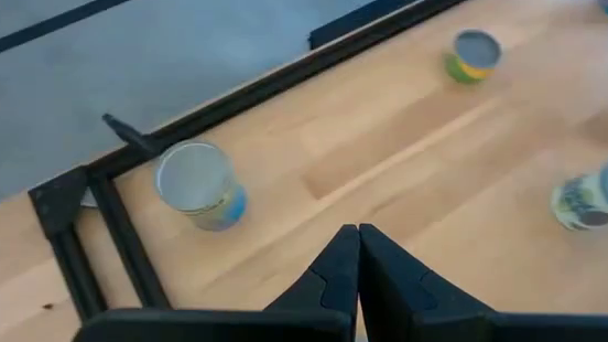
Operator: What's the range from the camera to the spot at (252, 286)?
a) 38.7 cm
b) 59.5 cm
Robot: a)
Operator: Which is farther away in this picture, the spot at (361, 190) or the spot at (123, 34)?
a) the spot at (361, 190)
b) the spot at (123, 34)
Robot: b)
Operator: Need depth of the spot at (480, 225) from the camera.
a) 41.0 cm
b) 28.2 cm
Robot: a)
Operator: How much distance lies between the spot at (297, 223) and the spot at (414, 186), point to point?
a) 27.5 cm
b) 14.8 cm
c) 51.2 cm
Robot: b)
